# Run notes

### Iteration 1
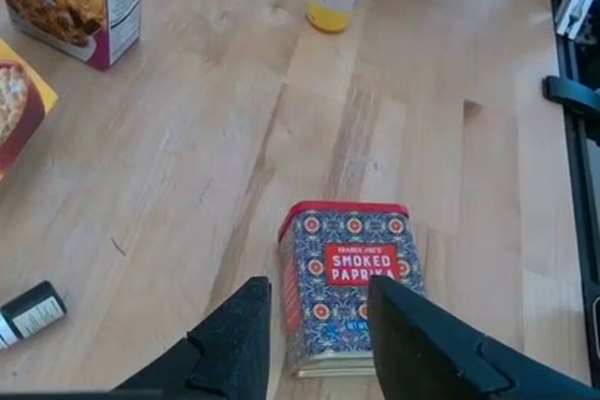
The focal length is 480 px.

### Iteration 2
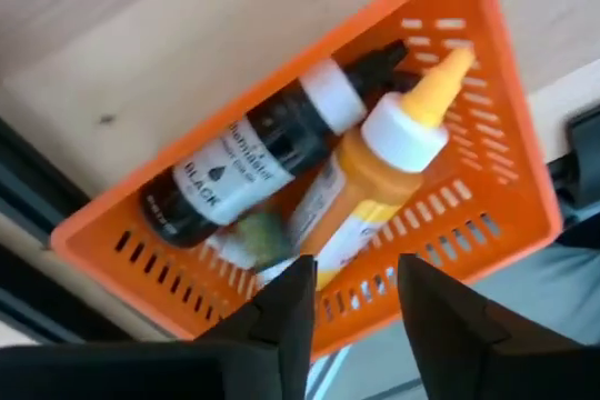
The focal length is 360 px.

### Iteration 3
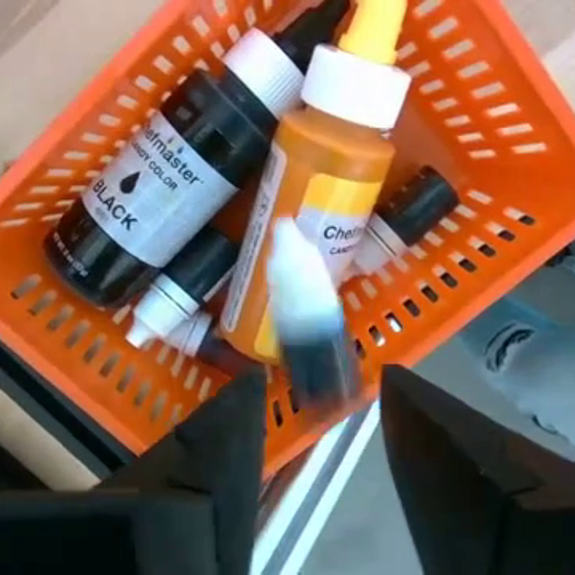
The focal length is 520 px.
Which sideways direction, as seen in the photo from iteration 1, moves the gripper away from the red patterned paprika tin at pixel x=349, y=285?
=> left
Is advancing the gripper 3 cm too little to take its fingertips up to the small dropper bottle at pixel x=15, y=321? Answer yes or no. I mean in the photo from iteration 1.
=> Yes.
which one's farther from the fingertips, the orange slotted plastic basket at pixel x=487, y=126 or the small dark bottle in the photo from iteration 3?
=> orange slotted plastic basket
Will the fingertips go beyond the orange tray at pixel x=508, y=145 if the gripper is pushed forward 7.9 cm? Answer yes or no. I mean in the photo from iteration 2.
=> Yes.
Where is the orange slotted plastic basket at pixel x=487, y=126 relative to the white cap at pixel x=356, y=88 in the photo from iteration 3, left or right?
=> right
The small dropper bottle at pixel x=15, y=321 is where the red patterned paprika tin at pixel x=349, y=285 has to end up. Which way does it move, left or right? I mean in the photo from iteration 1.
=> left
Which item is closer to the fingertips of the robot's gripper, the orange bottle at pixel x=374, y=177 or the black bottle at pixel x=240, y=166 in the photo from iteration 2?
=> orange bottle
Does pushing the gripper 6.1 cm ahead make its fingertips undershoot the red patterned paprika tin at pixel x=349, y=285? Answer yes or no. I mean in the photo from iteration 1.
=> Yes.
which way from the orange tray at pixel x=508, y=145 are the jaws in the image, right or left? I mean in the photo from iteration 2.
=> left
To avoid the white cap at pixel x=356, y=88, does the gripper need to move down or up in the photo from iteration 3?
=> down
